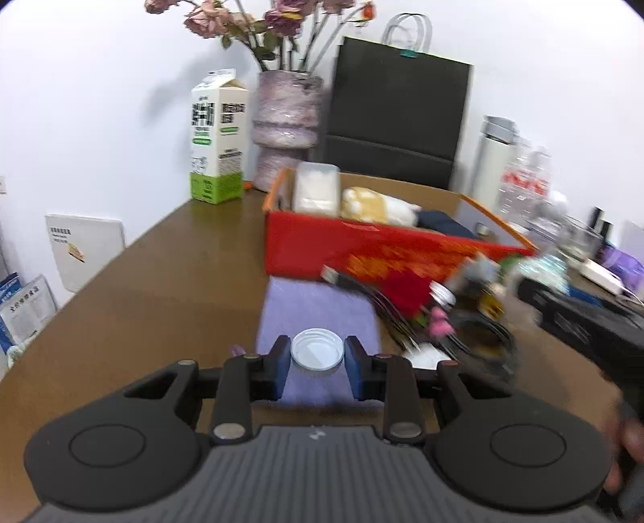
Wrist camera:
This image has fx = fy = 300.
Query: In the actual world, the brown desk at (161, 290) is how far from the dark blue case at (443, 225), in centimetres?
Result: Straight line: 38.2 centimetres.
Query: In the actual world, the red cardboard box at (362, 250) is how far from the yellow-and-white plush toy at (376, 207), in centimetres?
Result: Straight line: 13.0 centimetres.
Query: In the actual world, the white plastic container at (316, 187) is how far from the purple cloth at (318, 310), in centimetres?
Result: Straight line: 22.4 centimetres.
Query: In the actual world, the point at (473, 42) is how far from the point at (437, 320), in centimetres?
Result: Straight line: 63.1 centimetres.
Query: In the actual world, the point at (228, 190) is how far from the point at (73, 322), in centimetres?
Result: Straight line: 34.6 centimetres.
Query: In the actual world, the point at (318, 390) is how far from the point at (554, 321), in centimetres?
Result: Straight line: 15.6 centimetres.
